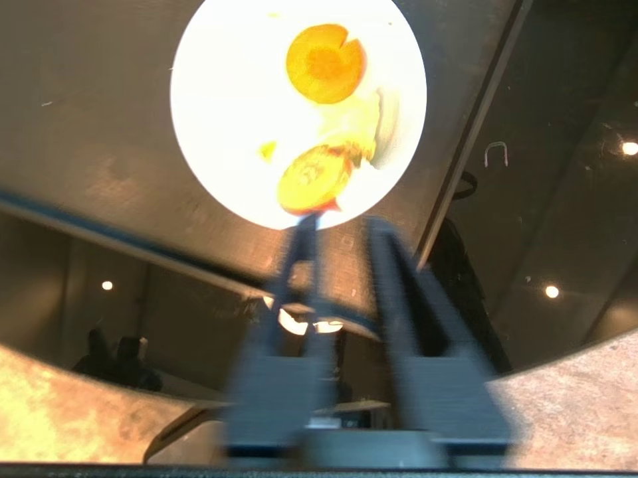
Input: Find the distance between the spot at (353, 143) and the camera. I need it in centimetres. Just the number.
Output: 23.8
Input: What is the distance between the camera and the spot at (140, 230)? I need it in centimetres. Just the number.
Output: 28.1
Input: Range to the spot at (151, 327)? I need it in centimetres. Just the number.
Output: 30.5
Input: distance from the spot at (140, 230) to the spot at (219, 342)? I need it in centimetres. Just the number.
Output: 9.4
Input: In terms of distance from the camera, by what margin does the spot at (219, 342) exceed the spot at (246, 184)? I need it in centimetres. Just the number.
Output: 6.9
Input: The spot at (617, 142) vs the spot at (147, 156): is the first one nearer the camera? Return a boolean.
Output: True
Input: I need the actual distance from the spot at (151, 327) to the spot at (246, 184), not the on-screen one. I need it in centimetres. Just the number.
Output: 14.5
